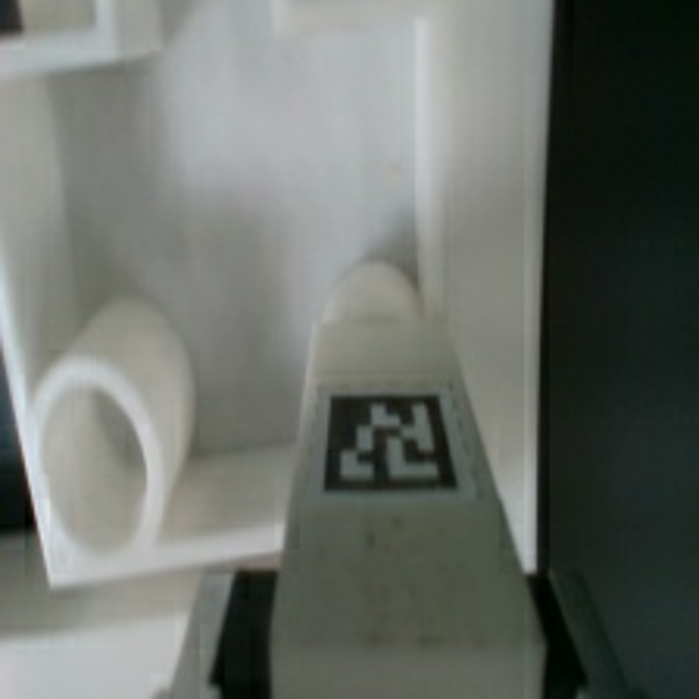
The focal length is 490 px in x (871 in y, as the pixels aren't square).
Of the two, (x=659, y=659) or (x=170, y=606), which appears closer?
(x=170, y=606)

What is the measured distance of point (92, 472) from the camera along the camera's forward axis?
0.13 m

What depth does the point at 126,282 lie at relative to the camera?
13.6 centimetres

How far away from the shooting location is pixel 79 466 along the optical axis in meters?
0.13

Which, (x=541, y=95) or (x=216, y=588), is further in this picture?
(x=541, y=95)

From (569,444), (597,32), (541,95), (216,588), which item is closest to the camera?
(216,588)

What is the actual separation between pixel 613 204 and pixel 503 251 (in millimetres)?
46

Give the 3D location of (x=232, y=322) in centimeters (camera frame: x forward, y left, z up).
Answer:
(13.9, 3.4, 0.3)

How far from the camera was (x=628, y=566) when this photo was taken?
157 mm

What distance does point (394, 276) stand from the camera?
0.13m

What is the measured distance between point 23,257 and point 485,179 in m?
0.11

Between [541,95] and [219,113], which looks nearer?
[541,95]

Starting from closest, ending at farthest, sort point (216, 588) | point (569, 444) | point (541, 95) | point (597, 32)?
point (216, 588), point (541, 95), point (597, 32), point (569, 444)

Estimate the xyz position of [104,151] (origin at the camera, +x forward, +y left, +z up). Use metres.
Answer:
(0.129, 0.065, 0.028)

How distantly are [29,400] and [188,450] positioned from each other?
41mm

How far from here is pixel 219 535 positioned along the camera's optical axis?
0.418 feet

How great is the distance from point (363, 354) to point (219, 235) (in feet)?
0.18

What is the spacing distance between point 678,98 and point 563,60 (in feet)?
0.10

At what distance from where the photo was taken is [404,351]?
100mm

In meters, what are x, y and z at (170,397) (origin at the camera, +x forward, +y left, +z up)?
(0.128, 0.048, -0.008)

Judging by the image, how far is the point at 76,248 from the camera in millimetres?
134

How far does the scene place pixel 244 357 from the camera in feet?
0.46
